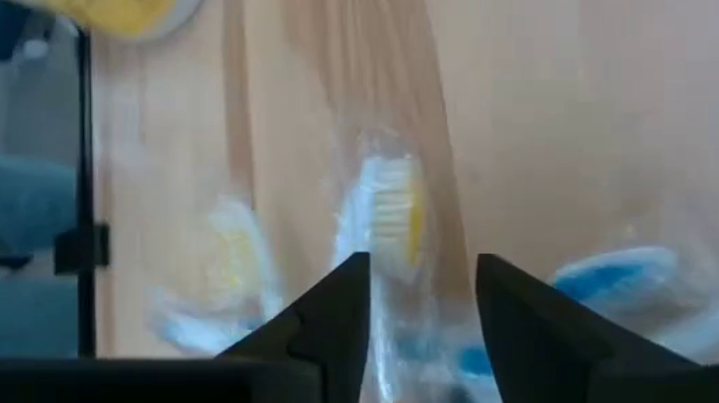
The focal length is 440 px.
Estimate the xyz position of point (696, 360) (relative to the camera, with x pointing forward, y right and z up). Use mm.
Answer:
(96, 77, -36)

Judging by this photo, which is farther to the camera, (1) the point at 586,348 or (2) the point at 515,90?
(2) the point at 515,90

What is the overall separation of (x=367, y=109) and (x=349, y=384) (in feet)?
0.329

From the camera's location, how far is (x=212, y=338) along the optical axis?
0.638ft

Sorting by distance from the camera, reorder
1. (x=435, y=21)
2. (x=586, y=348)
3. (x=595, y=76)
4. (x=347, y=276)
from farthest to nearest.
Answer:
(x=435, y=21)
(x=595, y=76)
(x=347, y=276)
(x=586, y=348)

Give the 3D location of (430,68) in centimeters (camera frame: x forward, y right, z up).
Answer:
(14.1, 2.3, 4.3)

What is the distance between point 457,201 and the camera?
0.133m

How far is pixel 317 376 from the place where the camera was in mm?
57

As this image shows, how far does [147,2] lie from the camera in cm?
20.4

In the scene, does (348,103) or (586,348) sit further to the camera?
(348,103)

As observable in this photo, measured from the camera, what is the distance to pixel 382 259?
0.133 m

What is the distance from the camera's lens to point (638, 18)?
0.107 m

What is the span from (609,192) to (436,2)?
0.080m

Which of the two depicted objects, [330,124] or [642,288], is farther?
[330,124]

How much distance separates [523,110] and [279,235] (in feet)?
0.340

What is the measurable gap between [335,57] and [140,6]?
0.347 feet

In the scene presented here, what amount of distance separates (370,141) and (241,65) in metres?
0.082

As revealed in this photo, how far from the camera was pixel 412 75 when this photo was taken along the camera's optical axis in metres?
0.145

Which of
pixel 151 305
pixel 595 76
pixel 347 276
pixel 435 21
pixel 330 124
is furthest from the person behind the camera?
pixel 151 305

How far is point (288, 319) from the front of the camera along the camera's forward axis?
7.2 cm

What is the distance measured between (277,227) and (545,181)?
0.104 metres

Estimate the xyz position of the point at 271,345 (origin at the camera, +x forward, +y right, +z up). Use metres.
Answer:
(0.064, -0.012, -0.020)

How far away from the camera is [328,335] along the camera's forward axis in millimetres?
67
